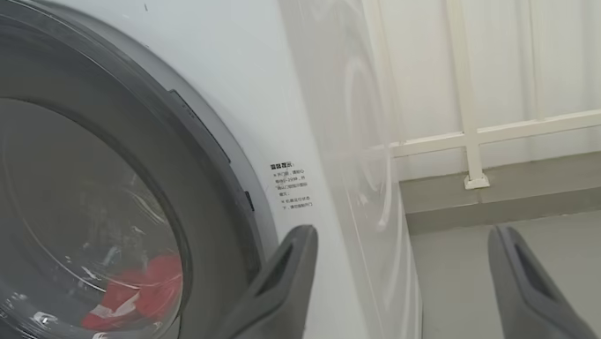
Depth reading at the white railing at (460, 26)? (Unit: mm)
1158

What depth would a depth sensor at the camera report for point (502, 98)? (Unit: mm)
1260

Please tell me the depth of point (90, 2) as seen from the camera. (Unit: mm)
400

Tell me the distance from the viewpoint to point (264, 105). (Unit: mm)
385

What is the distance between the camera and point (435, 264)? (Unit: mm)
1068

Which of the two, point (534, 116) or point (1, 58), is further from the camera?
point (534, 116)

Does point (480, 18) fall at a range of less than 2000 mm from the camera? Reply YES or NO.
YES

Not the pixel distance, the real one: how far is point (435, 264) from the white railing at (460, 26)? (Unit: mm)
652

